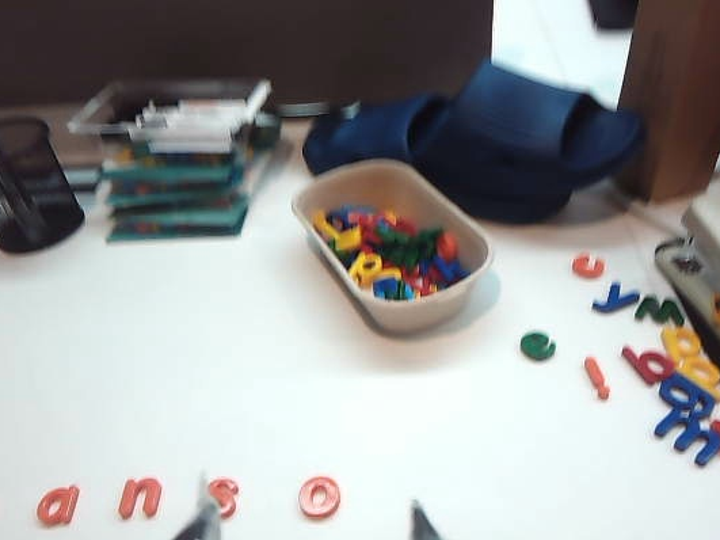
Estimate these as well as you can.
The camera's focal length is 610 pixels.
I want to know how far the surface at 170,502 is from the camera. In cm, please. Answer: 37.4 cm.
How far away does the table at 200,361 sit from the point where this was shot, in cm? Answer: 45.9 cm.
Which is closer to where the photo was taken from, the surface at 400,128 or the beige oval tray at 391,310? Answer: The beige oval tray at 391,310.
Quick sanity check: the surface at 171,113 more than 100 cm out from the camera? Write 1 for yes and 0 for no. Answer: 0
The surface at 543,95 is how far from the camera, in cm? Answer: 50.9 cm.
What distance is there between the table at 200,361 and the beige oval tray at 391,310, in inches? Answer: 5.9 in.
